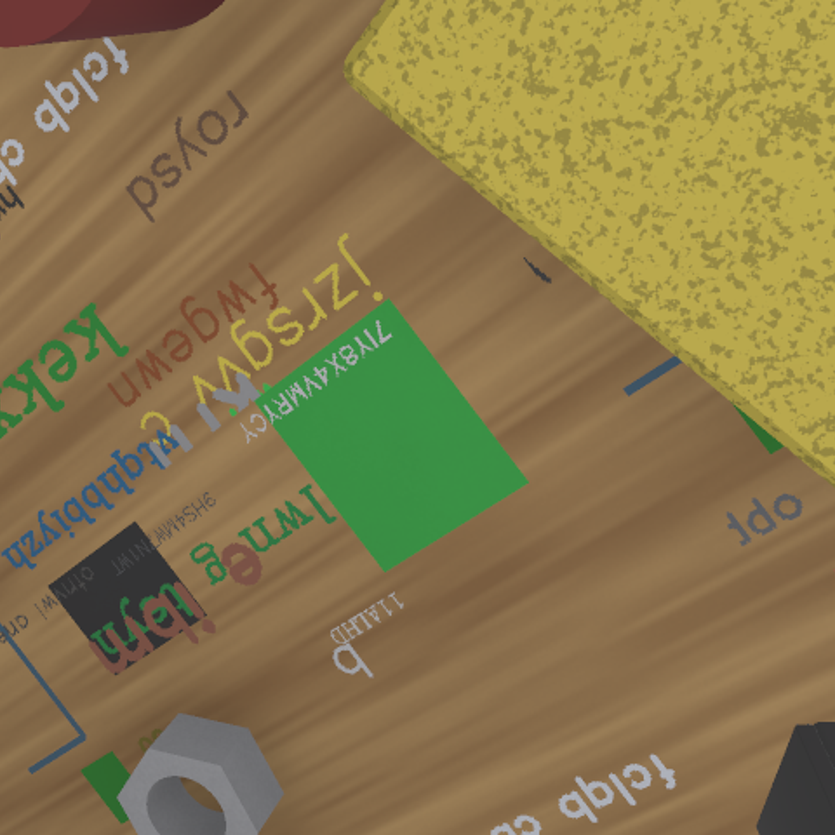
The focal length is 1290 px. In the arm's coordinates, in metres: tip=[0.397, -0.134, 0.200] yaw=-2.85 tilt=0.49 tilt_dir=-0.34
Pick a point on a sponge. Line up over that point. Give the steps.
Sponge: at (740, 197)
Where the gripper would land: (529, 362)
Error right in the image ≈ 0.029 m
Error up in the image ≈ 0.033 m
Image right, in the arm's axes = (cos(yaw), sin(yaw)) = (cos(-2.85), sin(-2.85)) = (-0.958, -0.287)
Image up, in the arm's axes = (-sin(yaw), cos(yaw)) = (0.287, -0.958)
Move = error right × image right + error up × image up = 0.029 × (-0.958, -0.287) + 0.033 × (0.287, -0.958) = (-0.018, -0.040) m
Goal = tip + move = (0.397, -0.134) + (-0.018, -0.040) = (0.379, -0.174) m
Length of the move = √((-0.018)² + (-0.040)²) = 0.044 m
Lined up before moving (within 0.02 m)? 0.044 ≥ 0.02, so no
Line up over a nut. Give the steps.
Nut: at (211, 764)
Where the gripper would land: (529, 362)
Error right in the image ≈ -0.049 m
Error up in the image ≈ -0.080 m
Image right, in the arm's axes = (cos(yaw), sin(yaw)) = (cos(-2.85), sin(-2.85)) = (-0.958, -0.287)
Image up, in the arm's axes = (-sin(yaw), cos(yaw)) = (0.287, -0.958)
Move = error right × image right + error up × image up = -0.049 × (-0.958, -0.287) + (-0.080) × (0.287, -0.958) = (0.024, 0.091) m
Goal = tip + move = (0.397, -0.134) + (0.024, 0.091) = (0.421, -0.043) m
Length of the move = √(0.024² + 0.091²) = 0.094 m
Lined up before moving (within 0.02 m)? 0.094 ≥ 0.02, so no
